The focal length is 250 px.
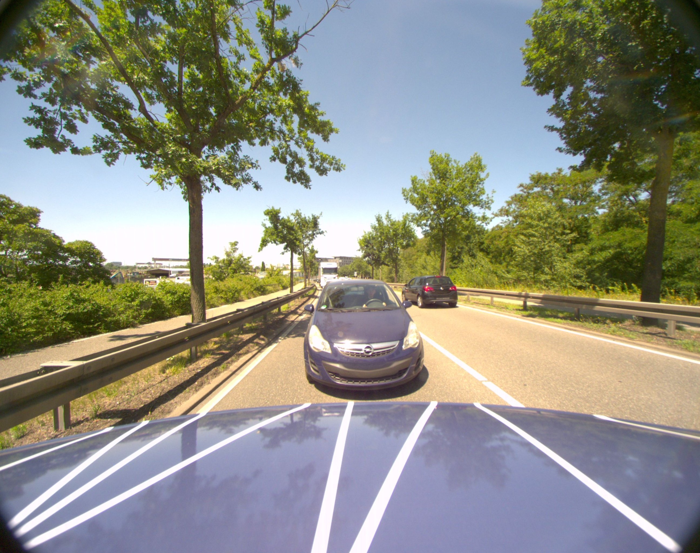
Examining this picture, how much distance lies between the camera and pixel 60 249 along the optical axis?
35.4ft

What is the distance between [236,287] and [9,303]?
11.5 metres

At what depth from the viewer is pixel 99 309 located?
6446 millimetres

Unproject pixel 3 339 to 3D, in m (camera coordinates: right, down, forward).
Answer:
(-6.30, 1.10, 4.45)

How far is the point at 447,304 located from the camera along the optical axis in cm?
936

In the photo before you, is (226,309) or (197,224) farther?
(226,309)

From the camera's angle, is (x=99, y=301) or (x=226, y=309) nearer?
(x=99, y=301)

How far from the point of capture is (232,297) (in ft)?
46.4

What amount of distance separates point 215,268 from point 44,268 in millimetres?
10538

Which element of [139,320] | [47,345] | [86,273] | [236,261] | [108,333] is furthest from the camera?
[236,261]

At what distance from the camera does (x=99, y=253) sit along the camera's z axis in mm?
12161

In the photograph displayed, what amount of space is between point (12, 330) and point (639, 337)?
13.0 metres

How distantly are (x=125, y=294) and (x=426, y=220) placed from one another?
1556cm

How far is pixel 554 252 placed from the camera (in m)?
21.6

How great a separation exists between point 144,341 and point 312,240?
76.2 feet

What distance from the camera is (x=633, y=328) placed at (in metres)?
6.04

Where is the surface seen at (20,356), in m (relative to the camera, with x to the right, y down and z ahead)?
(-6.40, 1.48, 4.75)

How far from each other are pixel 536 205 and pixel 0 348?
25.1 metres

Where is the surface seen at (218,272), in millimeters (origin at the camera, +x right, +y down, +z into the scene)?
(-12006, -630, 22179)

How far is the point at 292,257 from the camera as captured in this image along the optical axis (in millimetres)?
17202

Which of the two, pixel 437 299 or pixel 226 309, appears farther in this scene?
pixel 226 309

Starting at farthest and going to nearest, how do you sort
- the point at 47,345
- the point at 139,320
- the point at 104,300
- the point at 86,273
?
1. the point at 86,273
2. the point at 104,300
3. the point at 139,320
4. the point at 47,345

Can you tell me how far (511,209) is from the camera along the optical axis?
922 inches
